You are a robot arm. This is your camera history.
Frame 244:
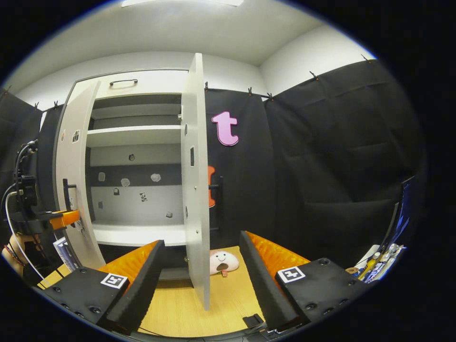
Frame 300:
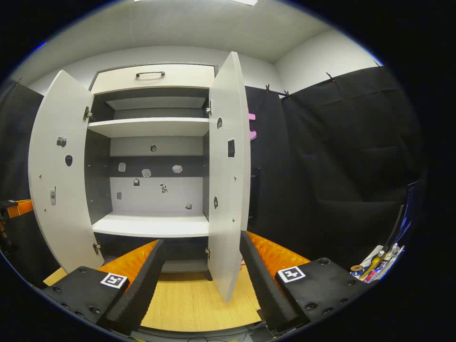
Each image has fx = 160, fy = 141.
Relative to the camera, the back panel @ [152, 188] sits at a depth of 46 cm.
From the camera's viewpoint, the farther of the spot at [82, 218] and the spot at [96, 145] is the spot at [96, 145].
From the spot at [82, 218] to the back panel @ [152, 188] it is 27 cm.
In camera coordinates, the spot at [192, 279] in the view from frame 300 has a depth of 35 cm.
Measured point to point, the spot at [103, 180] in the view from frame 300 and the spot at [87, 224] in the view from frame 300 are 18 cm apart.
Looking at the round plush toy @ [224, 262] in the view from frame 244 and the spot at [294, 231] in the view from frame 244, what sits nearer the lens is the round plush toy @ [224, 262] in the view from frame 244.
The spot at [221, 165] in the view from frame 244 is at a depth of 61 cm.
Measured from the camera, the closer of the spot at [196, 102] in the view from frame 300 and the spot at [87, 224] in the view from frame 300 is the spot at [87, 224] in the view from frame 300.
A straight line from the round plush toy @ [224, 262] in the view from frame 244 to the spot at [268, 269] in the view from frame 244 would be 45 cm long.
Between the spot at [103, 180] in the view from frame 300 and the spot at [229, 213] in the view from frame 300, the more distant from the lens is the spot at [103, 180] in the view from frame 300.
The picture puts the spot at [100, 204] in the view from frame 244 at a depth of 37 cm.
